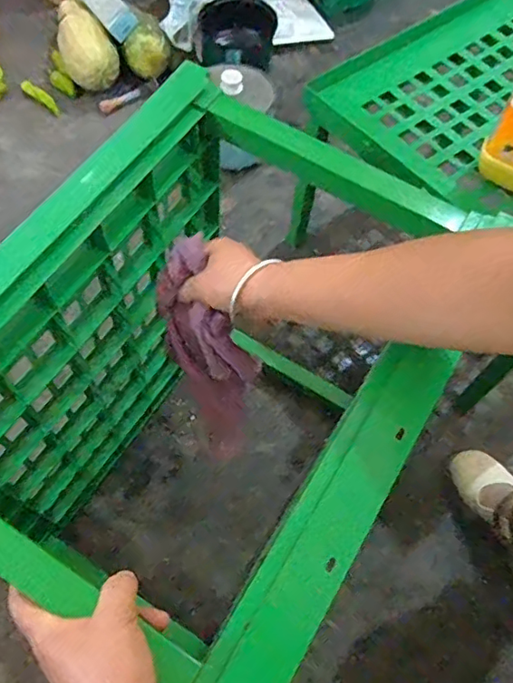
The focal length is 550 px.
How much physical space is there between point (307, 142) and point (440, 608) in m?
0.681

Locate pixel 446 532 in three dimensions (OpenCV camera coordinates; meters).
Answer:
(0.287, 0.294, 0.836)

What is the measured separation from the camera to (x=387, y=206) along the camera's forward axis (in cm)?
54.7

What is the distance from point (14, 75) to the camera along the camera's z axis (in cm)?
136.4

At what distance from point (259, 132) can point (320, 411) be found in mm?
488

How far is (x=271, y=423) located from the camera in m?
0.913

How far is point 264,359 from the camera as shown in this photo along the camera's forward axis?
926mm

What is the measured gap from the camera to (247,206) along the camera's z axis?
3.893 ft

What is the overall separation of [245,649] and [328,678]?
1.796ft

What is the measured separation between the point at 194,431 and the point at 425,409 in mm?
559

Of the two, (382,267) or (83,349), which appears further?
(83,349)

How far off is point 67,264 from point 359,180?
0.295 meters

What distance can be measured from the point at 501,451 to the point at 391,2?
1186 millimetres

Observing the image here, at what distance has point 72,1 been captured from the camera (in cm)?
130.4

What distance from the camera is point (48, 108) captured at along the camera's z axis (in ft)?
4.213

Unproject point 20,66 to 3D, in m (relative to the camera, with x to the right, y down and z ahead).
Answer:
(-0.588, -0.673, 1.374)

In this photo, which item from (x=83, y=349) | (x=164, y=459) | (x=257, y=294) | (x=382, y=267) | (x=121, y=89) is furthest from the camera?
(x=121, y=89)

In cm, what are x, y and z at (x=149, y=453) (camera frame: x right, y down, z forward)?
(-18.1, 18.9, 88.8)

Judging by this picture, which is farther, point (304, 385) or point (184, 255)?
point (304, 385)

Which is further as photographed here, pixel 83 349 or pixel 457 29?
pixel 457 29

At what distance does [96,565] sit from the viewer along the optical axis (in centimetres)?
79.5

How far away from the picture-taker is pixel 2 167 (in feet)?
3.943

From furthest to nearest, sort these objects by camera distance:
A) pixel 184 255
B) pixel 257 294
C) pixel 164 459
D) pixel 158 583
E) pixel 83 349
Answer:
pixel 164 459 → pixel 158 583 → pixel 83 349 → pixel 184 255 → pixel 257 294
